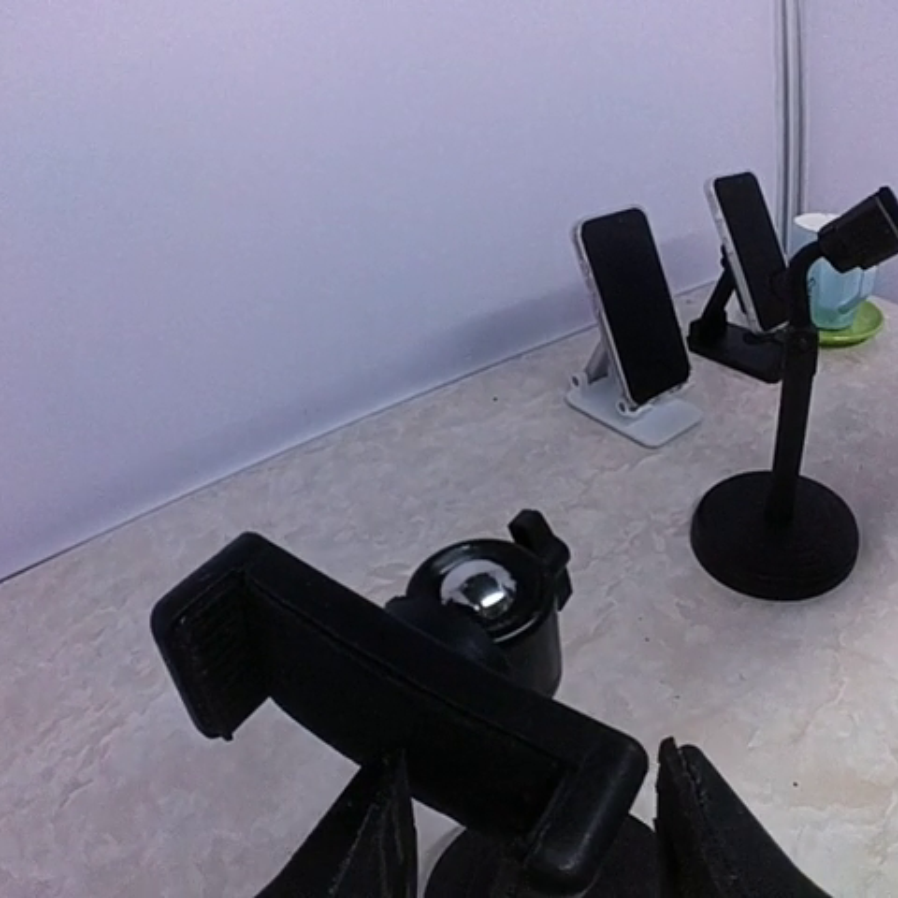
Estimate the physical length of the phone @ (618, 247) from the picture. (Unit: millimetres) 146 millimetres
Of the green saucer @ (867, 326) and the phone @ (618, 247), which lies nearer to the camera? the phone
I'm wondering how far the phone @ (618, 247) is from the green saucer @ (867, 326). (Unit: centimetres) 32.9 centimetres
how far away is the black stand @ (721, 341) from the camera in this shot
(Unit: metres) 0.640 metres
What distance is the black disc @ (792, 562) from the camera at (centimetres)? 37.5 centimetres
